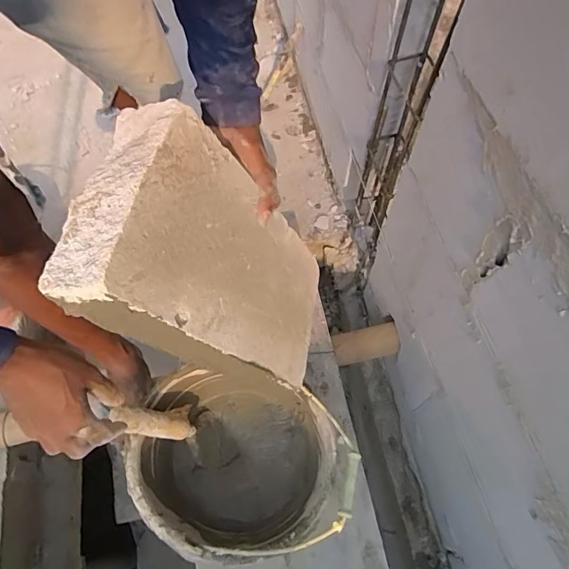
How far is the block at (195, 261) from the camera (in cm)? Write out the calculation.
Edge pixels: (71, 202), (316, 304)
Physical size ~ 29.7 cm
Apparent size = sqrt((316 - 71)**2 + (304 - 202)**2) = 265 px
Focal length ~ 440 px
Distance from the camera = focal length * physical size / apparent size = 440 * 29.7 / 265 = 49.3 cm
